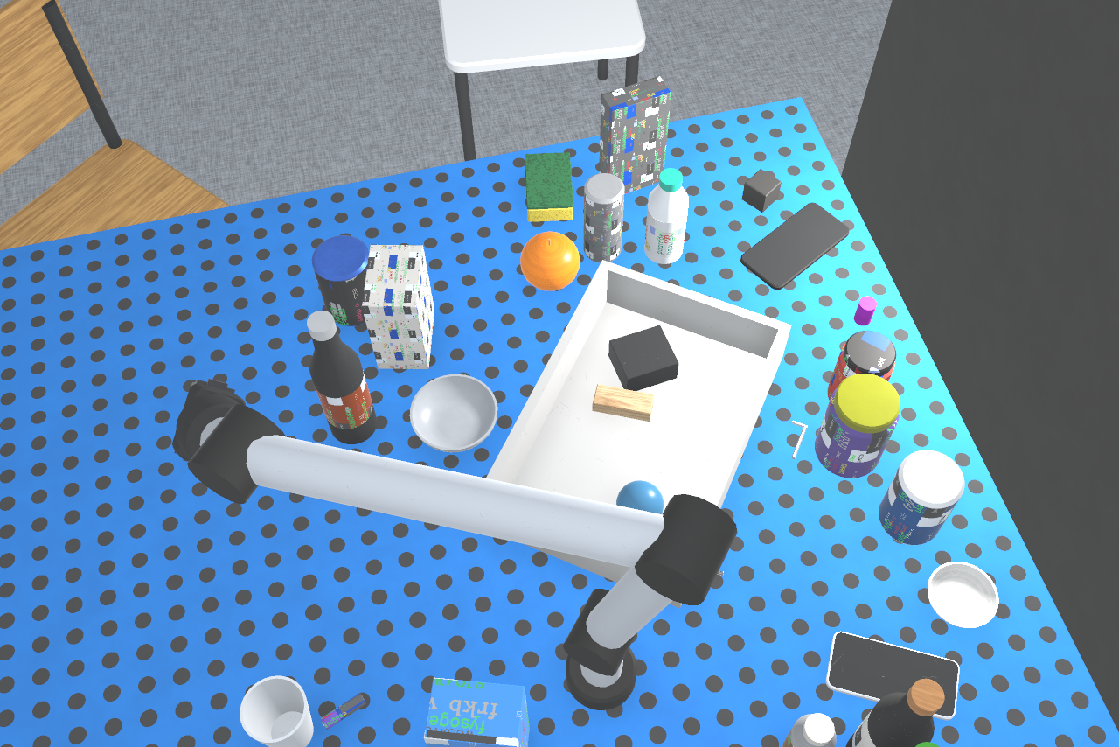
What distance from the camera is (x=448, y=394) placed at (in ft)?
4.883

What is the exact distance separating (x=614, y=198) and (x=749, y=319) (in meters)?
0.236

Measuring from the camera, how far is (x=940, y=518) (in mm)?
1319

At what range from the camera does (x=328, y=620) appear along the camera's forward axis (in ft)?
4.400

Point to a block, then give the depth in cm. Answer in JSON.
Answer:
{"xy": [623, 402], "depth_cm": 146.5}

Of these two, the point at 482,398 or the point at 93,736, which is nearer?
the point at 93,736

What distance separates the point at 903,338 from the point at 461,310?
0.595m

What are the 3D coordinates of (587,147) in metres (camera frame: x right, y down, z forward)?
(0.041, -0.338, 1.728)

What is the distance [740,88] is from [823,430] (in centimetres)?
187.0

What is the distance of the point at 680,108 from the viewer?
9.941 feet

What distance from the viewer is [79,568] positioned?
1.379 m

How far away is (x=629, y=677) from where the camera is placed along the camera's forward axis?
4.155 feet

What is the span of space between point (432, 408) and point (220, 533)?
0.300 metres

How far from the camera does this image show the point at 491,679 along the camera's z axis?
1.303m

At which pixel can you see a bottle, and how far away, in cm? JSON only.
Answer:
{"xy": [340, 382], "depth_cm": 134.4}

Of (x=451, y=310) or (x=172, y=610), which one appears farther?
(x=451, y=310)

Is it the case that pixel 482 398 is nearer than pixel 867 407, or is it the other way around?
pixel 867 407

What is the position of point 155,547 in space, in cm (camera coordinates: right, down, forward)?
(-48.8, 20.9, 139.2)

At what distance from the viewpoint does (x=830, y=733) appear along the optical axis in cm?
116.6
